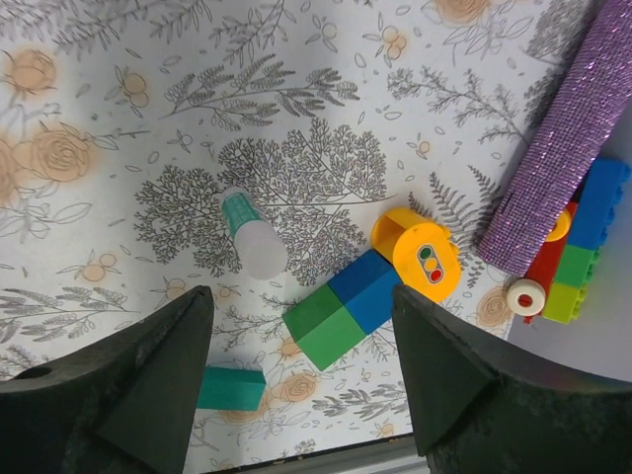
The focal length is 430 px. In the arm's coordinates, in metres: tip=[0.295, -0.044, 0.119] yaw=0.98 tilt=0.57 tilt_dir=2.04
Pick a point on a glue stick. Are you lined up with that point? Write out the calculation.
Glue stick: at (260, 246)
Going straight down, the gripper lands at: (275, 253)
Gap right in the image: about -0.006 m
Gap up in the image: about 0.003 m
Image right, in the arm's axes = (cos(yaw), sin(yaw)) = (cos(0.98), sin(0.98)) = (0.557, 0.830)
Image up, in the arm's axes = (-sin(yaw), cos(yaw)) = (-0.830, 0.557)
Move = gap right * image right + gap up * image up = -0.006 * (0.557, 0.830) + 0.003 * (-0.830, 0.557) = (-0.006, -0.003) m
Target = tip + move = (0.295, -0.044) + (-0.006, -0.003) = (0.289, -0.047) m
Distance to move = sqrt((-0.006)^2 + (-0.003)^2) = 0.007 m
Lined up (within 0.02 m)? 0.007 < 0.02, so yes
